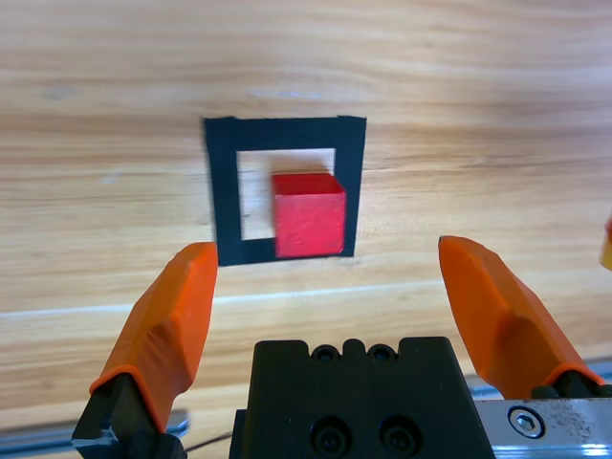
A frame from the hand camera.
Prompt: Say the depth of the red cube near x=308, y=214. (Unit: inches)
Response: 8.3 in

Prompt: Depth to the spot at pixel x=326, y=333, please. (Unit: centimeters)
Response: 31.3 cm

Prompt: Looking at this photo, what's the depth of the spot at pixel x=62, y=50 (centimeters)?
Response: 19.9 cm

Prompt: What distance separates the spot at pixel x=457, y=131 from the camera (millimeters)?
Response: 254 mm

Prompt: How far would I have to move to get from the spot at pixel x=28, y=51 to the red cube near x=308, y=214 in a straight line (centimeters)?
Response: 17.2 cm

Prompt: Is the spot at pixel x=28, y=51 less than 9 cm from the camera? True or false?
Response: false

